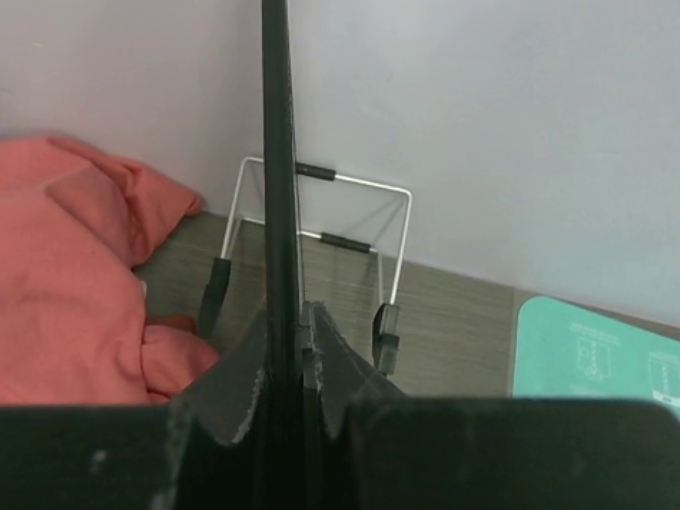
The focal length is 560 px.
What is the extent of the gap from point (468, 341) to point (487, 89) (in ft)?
0.89

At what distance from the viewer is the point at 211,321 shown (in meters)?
0.50

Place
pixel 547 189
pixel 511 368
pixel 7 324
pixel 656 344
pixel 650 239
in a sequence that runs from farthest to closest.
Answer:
pixel 656 344 → pixel 511 368 → pixel 650 239 → pixel 547 189 → pixel 7 324

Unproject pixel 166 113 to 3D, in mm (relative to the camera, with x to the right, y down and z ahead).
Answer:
(-142, -115, 450)

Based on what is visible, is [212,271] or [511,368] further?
[511,368]

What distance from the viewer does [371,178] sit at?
48.9 centimetres

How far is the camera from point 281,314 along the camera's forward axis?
0.13 meters

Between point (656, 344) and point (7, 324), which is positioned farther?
point (656, 344)

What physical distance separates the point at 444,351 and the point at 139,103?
360 mm

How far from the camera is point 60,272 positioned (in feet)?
1.34

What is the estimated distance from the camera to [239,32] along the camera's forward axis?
372mm

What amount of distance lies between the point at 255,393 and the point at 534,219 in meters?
0.47

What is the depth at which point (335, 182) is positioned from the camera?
502 millimetres

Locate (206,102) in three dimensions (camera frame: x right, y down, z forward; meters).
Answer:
(-0.105, -0.120, 0.435)

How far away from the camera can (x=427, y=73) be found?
1.259 feet

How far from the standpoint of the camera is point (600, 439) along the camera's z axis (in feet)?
0.11

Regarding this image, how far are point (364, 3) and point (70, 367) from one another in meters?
0.31

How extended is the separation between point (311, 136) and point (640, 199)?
27.4 cm

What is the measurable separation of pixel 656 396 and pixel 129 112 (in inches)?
22.85

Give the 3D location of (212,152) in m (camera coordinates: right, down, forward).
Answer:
(-0.112, -0.090, 0.488)

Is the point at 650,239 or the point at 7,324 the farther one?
the point at 650,239

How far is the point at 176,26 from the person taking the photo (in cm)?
37.3

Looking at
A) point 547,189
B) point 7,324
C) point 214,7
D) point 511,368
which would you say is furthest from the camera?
point 511,368
